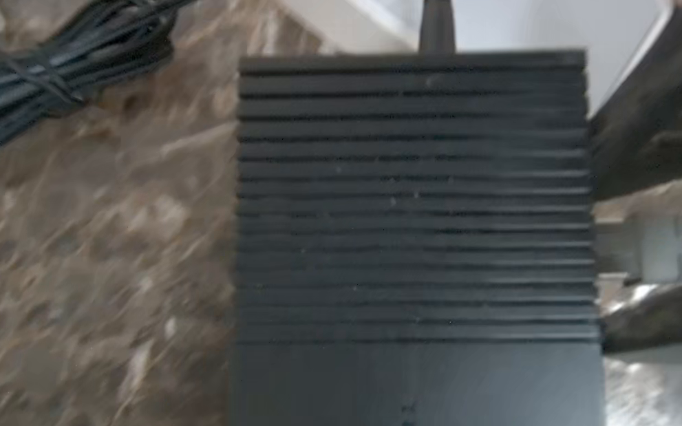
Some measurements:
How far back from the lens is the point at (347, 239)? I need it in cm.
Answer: around 8.2 centimeters
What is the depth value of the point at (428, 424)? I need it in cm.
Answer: around 7.2 centimeters
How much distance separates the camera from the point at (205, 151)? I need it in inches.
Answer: around 5.5 inches
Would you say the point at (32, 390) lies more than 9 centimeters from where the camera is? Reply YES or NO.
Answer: YES
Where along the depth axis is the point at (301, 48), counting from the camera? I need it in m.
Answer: around 0.154 meters
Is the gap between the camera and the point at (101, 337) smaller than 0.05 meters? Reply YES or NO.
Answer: NO
